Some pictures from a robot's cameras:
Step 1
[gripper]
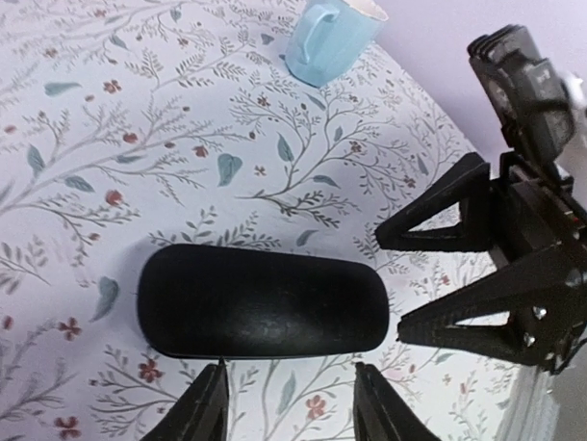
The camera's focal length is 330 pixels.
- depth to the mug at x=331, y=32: 27.8 cm
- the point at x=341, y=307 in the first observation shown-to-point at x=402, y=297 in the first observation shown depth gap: 7.4 cm
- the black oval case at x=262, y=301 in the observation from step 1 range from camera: 16.8 cm
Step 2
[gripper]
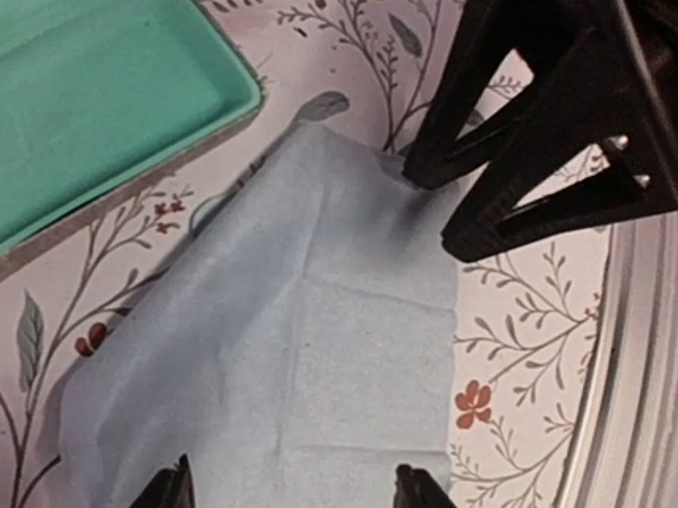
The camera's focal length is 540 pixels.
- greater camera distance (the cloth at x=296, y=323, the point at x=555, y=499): the point at x=555, y=499
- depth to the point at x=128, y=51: 16.7 cm
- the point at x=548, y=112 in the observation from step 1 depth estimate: 9.1 cm
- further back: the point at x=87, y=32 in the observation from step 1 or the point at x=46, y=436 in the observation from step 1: the point at x=87, y=32 in the observation from step 1
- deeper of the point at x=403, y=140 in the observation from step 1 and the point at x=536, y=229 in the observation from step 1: the point at x=403, y=140 in the observation from step 1
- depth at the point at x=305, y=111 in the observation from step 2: 19.3 cm
